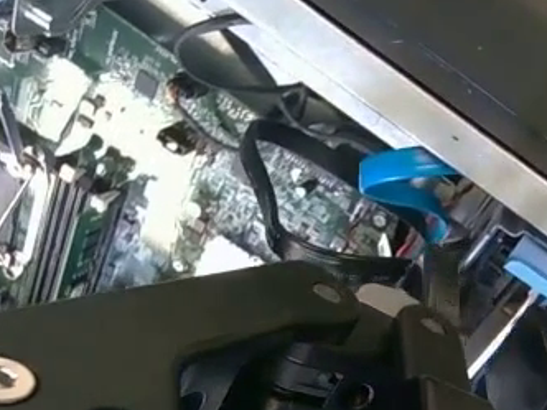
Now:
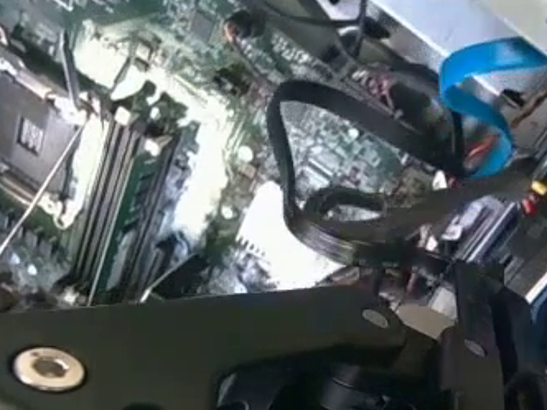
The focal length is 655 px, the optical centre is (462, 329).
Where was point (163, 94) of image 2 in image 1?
[110, 149]
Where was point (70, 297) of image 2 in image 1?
hidden
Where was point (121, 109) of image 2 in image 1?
[65, 166]
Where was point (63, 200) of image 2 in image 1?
[11, 251]
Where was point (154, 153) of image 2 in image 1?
[100, 210]
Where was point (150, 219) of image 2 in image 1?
[101, 271]
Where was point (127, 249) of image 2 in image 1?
hidden
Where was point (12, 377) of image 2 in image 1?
on the gripper
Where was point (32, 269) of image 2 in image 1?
out of view
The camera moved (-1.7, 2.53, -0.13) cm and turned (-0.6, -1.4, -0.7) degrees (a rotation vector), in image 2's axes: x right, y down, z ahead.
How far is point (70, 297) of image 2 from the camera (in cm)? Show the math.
In image 1: hidden, so can't triangulate
Depth ~ 41.3 cm
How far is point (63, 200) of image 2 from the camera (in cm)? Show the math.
In image 1: (11, 251)
Lens distortion: too large to triangulate
Depth ~ 39.5 cm
